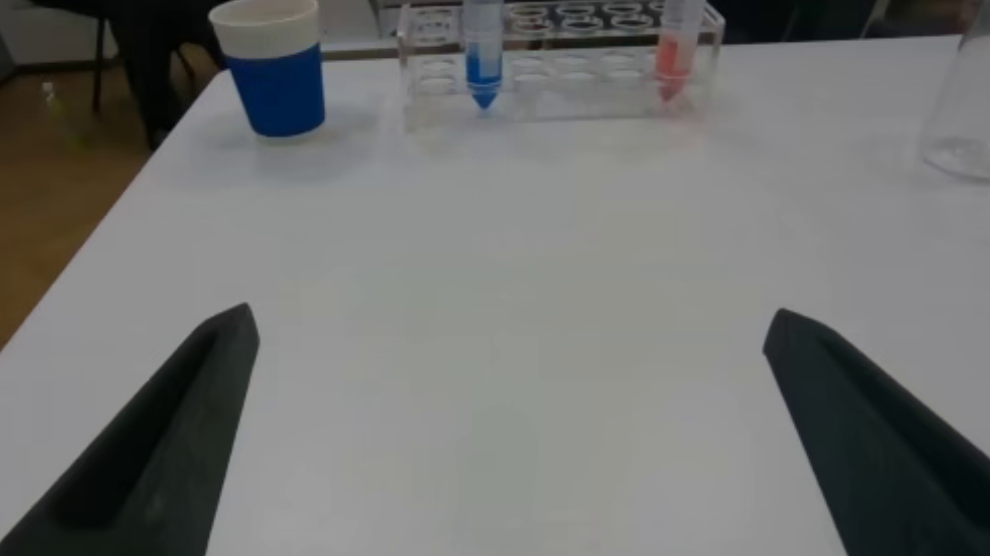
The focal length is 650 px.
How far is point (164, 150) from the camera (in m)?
0.506
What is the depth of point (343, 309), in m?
0.353
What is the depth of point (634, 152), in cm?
47.3
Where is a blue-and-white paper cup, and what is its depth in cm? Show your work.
Pixel: (273, 93)
Edges: (231, 68), (320, 62)
Size in pixels = √((320 - 231)² + (68 - 62)²) = 89 px
True size ≈ 6.2 cm
Depth = focal length × true size / size in pixels = 650 × 6.2 / 89 = 45.3 cm
